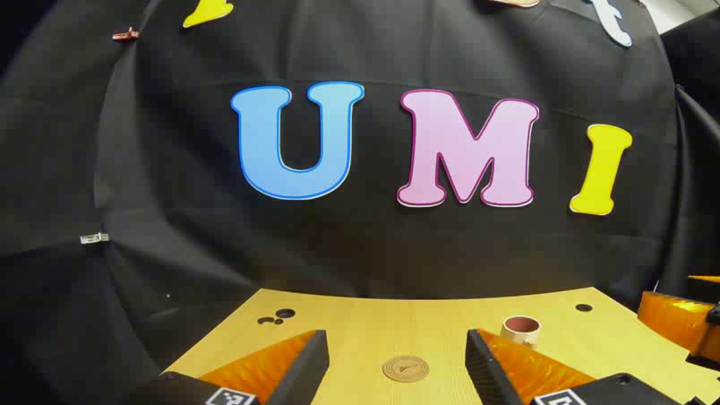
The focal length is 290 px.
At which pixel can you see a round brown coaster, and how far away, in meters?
(406, 368), 0.439 meters

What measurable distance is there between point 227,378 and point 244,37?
831 millimetres

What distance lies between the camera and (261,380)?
0.092 meters

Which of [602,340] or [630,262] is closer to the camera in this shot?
[602,340]

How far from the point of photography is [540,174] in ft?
2.043

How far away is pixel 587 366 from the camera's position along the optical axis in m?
0.335

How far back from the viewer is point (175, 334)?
615 millimetres

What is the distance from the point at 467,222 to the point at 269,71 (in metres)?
0.658

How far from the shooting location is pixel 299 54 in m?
0.617

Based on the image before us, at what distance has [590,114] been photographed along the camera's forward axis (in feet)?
1.862

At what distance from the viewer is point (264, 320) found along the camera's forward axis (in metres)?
0.596

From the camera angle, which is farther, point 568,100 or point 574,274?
point 574,274

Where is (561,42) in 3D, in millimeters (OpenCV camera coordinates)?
(536, -520, 531)

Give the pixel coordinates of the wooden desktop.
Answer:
(365, 335)

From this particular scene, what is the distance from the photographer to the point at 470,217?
0.664 m

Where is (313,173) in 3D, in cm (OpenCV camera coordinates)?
(-10.7, -7.6, 65.1)

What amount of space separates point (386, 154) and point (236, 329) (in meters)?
0.565

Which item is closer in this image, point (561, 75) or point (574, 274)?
point (561, 75)

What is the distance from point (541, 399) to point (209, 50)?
0.937 m

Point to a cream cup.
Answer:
[520, 331]
